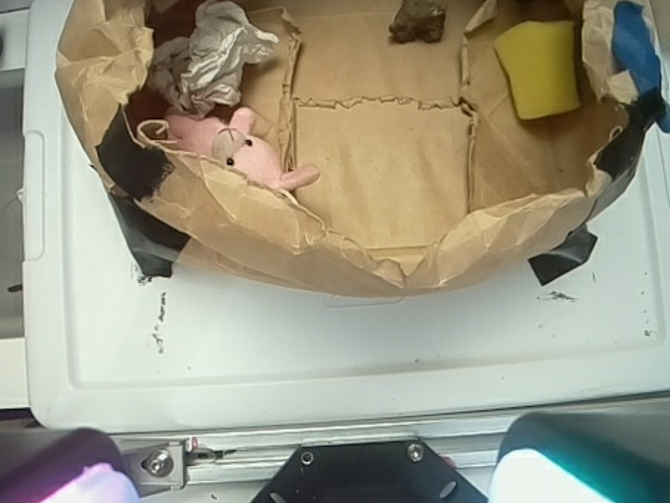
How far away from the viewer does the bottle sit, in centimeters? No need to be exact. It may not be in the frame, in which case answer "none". none
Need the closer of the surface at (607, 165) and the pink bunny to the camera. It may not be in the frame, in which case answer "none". the surface at (607, 165)
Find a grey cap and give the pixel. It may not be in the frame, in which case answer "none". none
